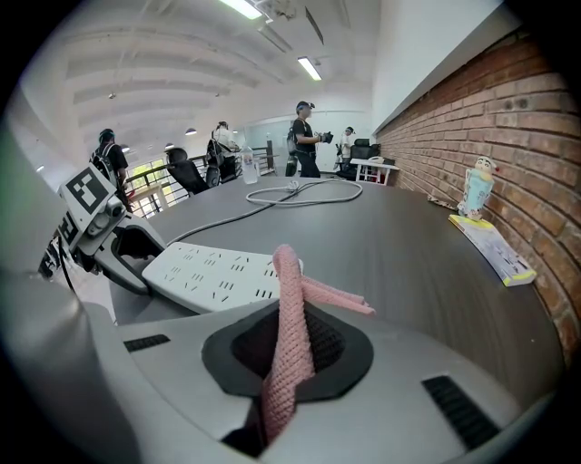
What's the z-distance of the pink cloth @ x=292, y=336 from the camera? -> 2.7 in
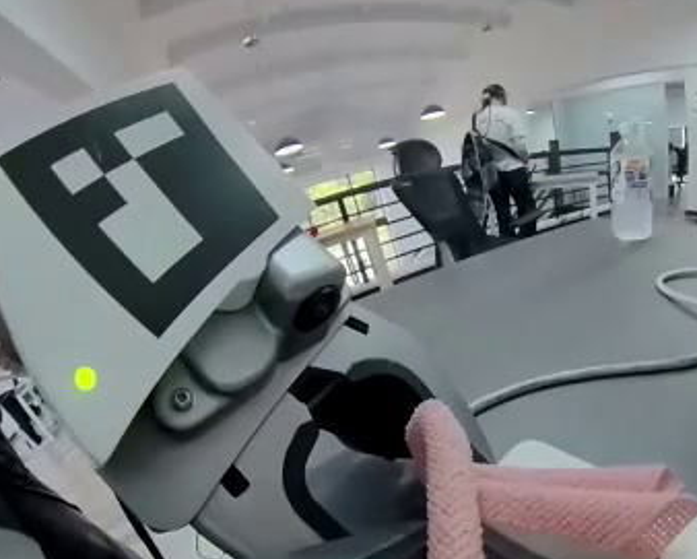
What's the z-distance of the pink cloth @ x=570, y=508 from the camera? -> 2.7 in
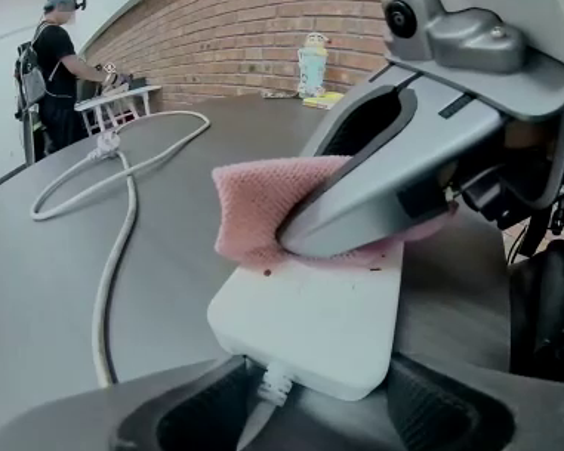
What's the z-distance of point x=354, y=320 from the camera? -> 3.5 in
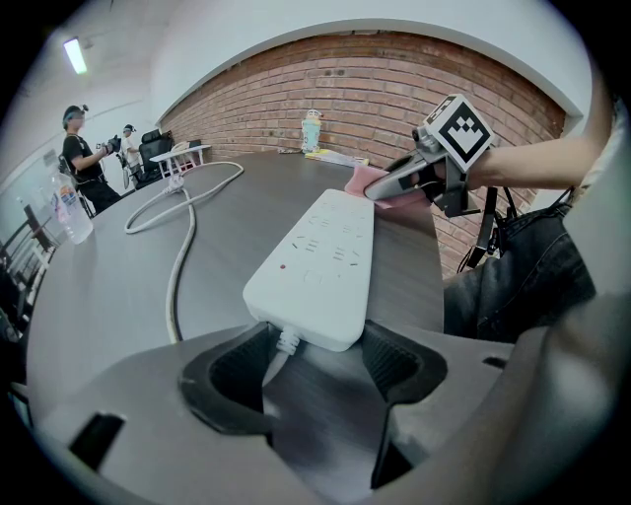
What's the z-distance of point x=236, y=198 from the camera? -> 10.2 in
